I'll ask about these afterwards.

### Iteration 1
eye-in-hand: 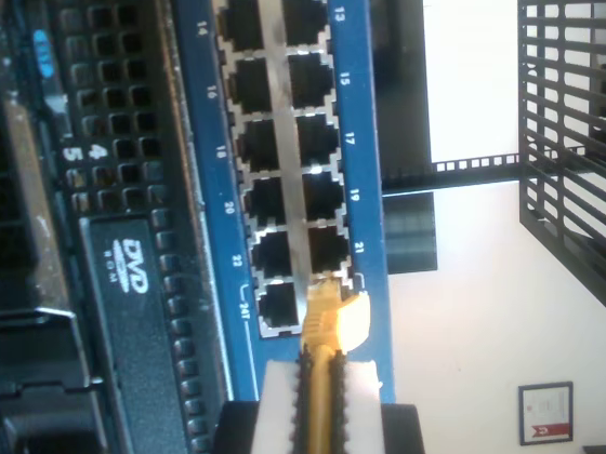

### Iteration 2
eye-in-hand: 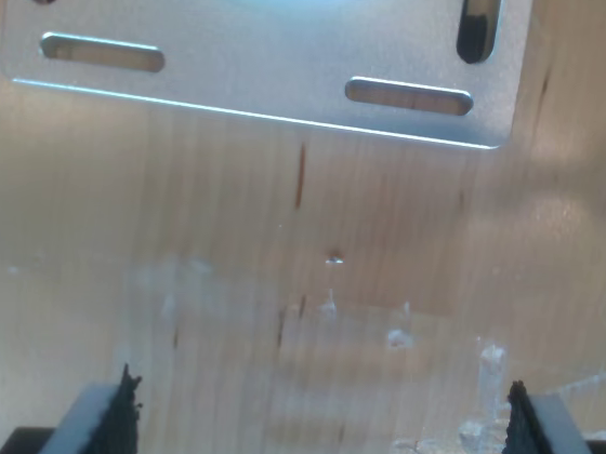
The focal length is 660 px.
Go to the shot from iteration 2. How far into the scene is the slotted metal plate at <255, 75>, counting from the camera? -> Somewhere near 16.6 cm.
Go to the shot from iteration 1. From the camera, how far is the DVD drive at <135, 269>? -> Somewhere near 15.9 cm.
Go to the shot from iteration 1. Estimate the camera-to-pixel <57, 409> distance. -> That's 17.0 cm.
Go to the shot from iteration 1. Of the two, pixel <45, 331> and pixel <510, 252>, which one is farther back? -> That's pixel <510, 252>.
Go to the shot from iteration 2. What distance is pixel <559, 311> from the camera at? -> It's roughly 17.0 cm from the lens.
